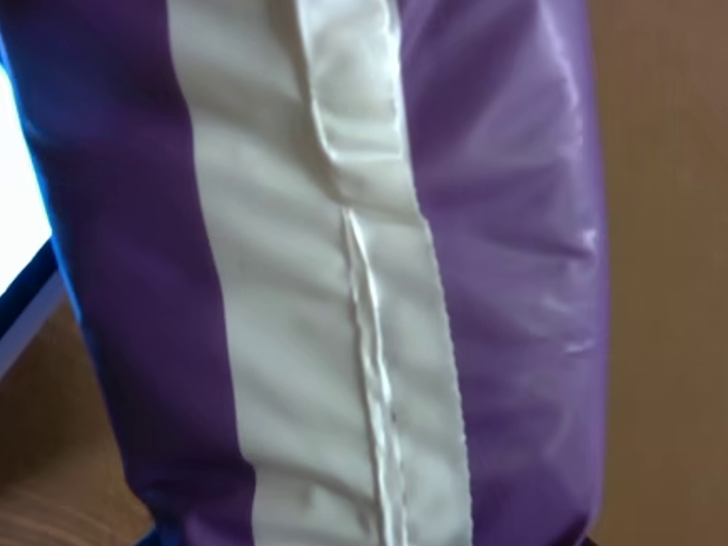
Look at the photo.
**Question:** What is the Euclidean distance between point (373, 490) and point (273, 279)?
Options: 14 mm | 27 mm | 52 mm
**Answer:** 27 mm

**Question:** For this image, determine the depth of point (273, 279).
Options: 125 mm | 60 mm | 87 mm | 42 mm
**Answer:** 60 mm

**Question:** Depth of point (176, 137) from the viewer?
Options: 24 mm | 58 mm | 15 mm | 37 mm
**Answer:** 58 mm

**Question:** What's the distance to point (373, 266) from the camera position?
Options: 549 mm | 126 mm | 61 mm | 263 mm
**Answer:** 61 mm

